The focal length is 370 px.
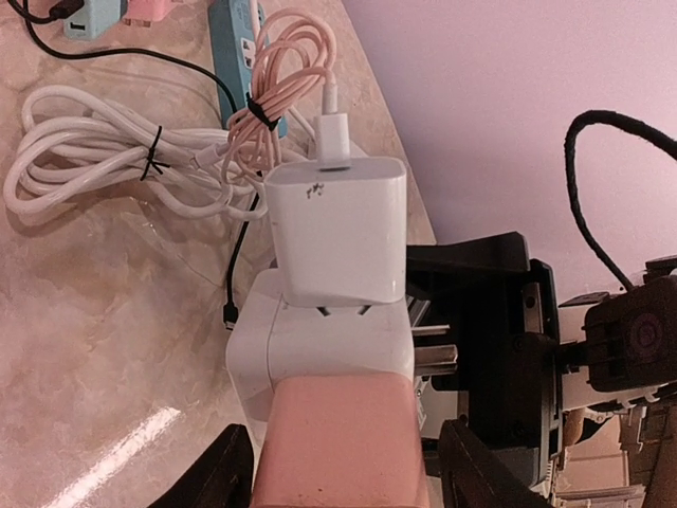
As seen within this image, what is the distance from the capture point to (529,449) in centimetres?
12.7

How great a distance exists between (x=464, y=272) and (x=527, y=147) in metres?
0.556

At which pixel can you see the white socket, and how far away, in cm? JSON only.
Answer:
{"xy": [317, 344], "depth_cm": 10.6}

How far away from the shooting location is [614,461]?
2.860 metres

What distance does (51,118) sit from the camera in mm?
173

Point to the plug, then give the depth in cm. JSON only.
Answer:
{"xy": [336, 228], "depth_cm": 10.5}

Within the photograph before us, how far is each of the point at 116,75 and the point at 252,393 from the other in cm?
24.1

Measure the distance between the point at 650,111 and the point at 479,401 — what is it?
25.24 inches

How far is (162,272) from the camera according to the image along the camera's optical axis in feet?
0.757

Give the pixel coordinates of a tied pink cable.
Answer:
[279, 74]

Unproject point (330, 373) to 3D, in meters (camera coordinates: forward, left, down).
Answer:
(0.104, 0.003, 0.034)

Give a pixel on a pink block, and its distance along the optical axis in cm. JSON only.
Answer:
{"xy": [341, 440], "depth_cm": 8.2}

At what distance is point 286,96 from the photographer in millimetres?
139

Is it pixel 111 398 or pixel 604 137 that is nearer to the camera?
pixel 111 398

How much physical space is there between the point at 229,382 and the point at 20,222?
18.0 centimetres

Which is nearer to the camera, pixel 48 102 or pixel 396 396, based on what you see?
pixel 396 396

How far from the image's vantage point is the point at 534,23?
49.9 centimetres

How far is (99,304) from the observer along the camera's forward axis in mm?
190

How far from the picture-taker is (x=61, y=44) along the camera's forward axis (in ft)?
0.580

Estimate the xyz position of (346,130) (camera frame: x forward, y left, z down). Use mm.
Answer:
(107, -2, -37)
